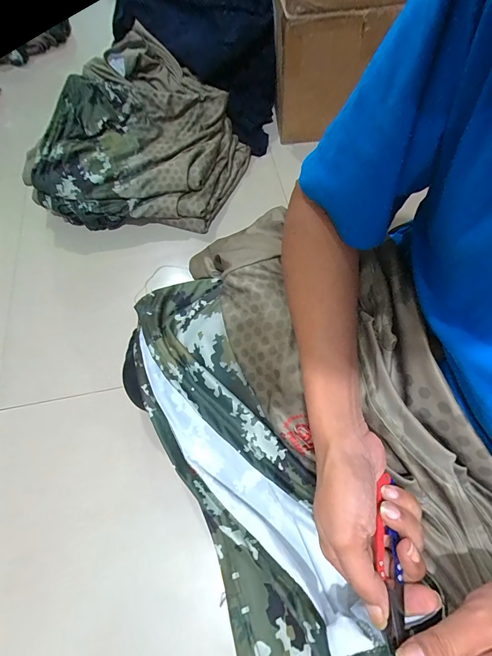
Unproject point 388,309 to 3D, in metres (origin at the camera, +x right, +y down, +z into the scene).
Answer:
(0.146, -0.019, 0.352)

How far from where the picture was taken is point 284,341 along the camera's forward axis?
39.2 cm

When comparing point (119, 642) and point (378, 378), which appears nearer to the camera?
point (378, 378)

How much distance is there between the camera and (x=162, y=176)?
0.67m

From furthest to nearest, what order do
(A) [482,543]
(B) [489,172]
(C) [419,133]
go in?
(A) [482,543] → (C) [419,133] → (B) [489,172]

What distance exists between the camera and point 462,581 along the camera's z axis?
0.30 m

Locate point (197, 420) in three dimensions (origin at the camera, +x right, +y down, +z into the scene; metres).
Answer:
(-0.065, 0.123, 0.453)

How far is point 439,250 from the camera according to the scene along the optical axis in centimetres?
28.6

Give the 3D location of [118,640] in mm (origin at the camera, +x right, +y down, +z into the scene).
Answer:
(-169, 413, 452)

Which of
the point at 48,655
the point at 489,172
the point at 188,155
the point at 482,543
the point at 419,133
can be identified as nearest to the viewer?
the point at 489,172

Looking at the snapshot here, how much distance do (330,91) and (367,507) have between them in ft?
2.76

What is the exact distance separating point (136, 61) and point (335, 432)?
2.381 ft

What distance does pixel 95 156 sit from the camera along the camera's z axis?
0.65 meters

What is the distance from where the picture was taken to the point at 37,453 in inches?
21.23

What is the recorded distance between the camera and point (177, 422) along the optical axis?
453mm

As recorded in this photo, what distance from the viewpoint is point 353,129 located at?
0.29m

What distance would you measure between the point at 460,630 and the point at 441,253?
0.28 metres

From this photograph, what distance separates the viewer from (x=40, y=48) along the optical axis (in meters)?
0.82

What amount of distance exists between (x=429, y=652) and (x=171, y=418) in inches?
12.99

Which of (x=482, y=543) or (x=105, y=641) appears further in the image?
(x=105, y=641)

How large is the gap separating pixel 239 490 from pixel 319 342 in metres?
0.23

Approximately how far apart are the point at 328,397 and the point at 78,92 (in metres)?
0.70
